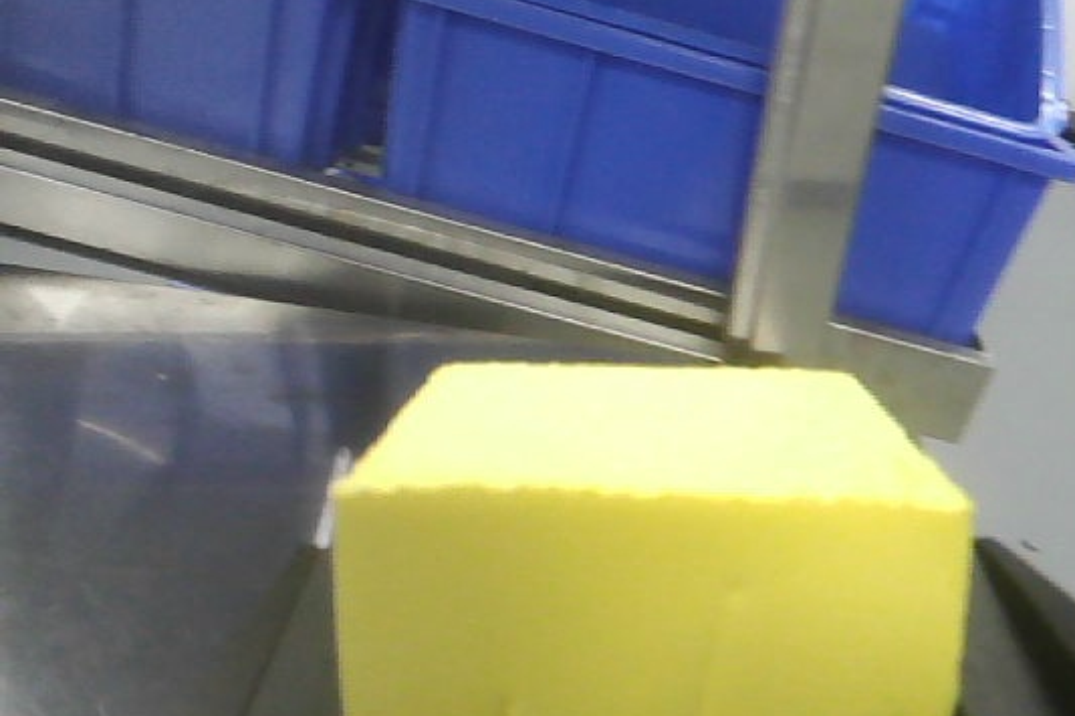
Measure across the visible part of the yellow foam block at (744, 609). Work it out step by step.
Real size ~ 5.1 cm
Edge pixels: (335, 609), (967, 609)
Apparent size = 967 - 335 = 632 px
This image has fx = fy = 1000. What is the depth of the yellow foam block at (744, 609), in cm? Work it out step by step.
Depth = focal length * real size / apparent size = 1000 * 5.1 / 632 = 8.1 cm
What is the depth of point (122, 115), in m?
0.689
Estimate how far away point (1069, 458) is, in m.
2.235
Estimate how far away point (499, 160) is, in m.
0.695
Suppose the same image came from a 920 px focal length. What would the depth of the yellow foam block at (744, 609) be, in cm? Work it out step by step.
Depth = focal length * real size / apparent size = 920 * 5.1 / 632 = 7.4 cm
